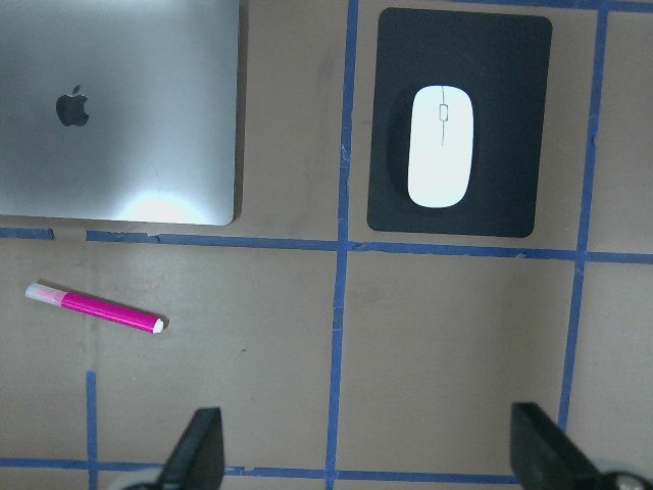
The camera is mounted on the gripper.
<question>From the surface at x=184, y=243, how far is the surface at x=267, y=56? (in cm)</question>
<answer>About 20 cm.</answer>
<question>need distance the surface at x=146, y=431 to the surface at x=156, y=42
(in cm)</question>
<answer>Close to 38 cm.</answer>
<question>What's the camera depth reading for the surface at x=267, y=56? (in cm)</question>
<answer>The surface at x=267, y=56 sits about 45 cm away.</answer>
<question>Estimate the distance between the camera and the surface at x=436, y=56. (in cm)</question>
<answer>Roughly 45 cm from the viewpoint.</answer>
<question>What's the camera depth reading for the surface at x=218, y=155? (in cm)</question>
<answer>45 cm.</answer>
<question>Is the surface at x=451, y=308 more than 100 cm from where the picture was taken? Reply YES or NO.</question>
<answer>NO</answer>
